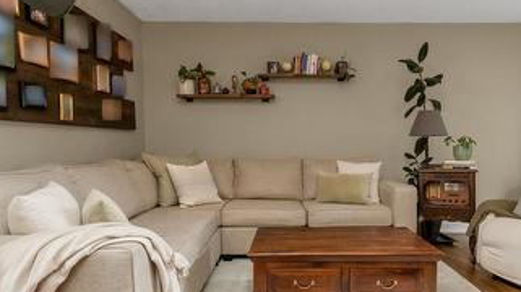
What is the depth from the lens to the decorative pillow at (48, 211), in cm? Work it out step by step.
Opposite edges: (6, 212), (78, 202)
Actual size parallel to the image plane: about 30.0 cm
Size in the image = sqrt((78 - 6)^2 + (212 - 202)^2) = 73 px
Focal length: about 400 px
Distance = focal length * actual size / size in the image = 400 * 30.0 / 73 = 164.4 cm
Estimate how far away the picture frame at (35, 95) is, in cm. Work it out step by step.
Opposite edges: (19, 96), (47, 96)
Actual size parallel to the image plane: about 16.6 cm
Size in the image = 47 - 19 = 28 px
Distance = focal length * actual size / size in the image = 400 * 16.6 / 28 = 237.1 cm
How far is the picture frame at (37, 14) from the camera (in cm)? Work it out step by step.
Opposite edges: (23, 10), (49, 24)
Actual size parallel to the image plane: about 18.5 cm
Size in the image = sqrt((49 - 23)^2 + (24 - 10)^2) = 30 px
Distance = focal length * actual size / size in the image = 400 * 18.5 / 30 = 246.7 cm
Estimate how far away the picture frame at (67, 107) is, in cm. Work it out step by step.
Opposite edges: (66, 93), (66, 121)
Actual size parallel to the image plane: about 19.6 cm
Size in the image = 121 - 93 = 28 px
Distance = focal length * actual size / size in the image = 400 * 19.6 / 28 = 280.0 cm
